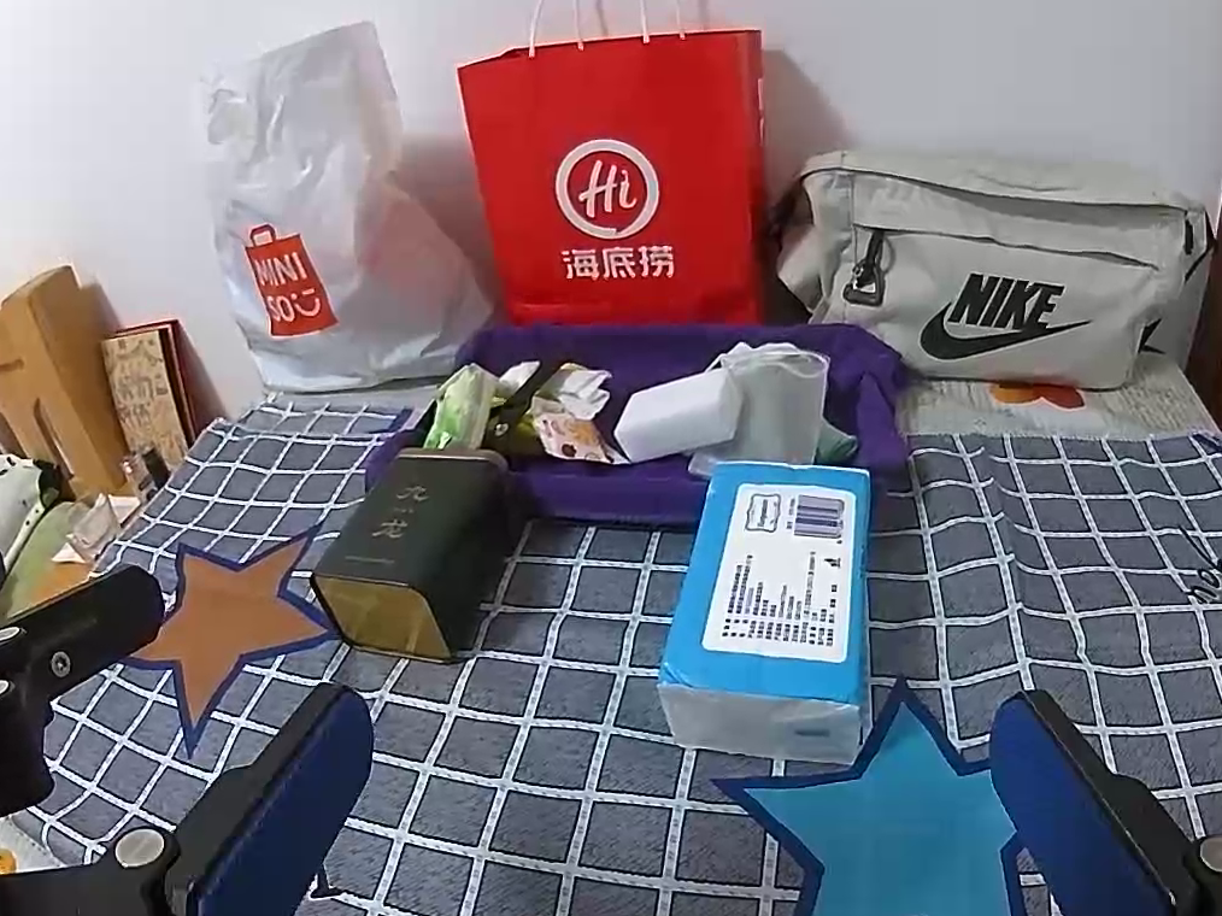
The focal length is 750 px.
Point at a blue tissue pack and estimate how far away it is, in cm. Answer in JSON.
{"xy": [764, 663], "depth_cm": 31.4}
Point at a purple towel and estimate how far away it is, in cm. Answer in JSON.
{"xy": [644, 353], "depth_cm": 61.6}
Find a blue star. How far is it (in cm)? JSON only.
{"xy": [905, 843], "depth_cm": 28.8}
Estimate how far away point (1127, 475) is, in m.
0.475
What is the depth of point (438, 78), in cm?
62.2
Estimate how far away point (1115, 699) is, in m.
0.330
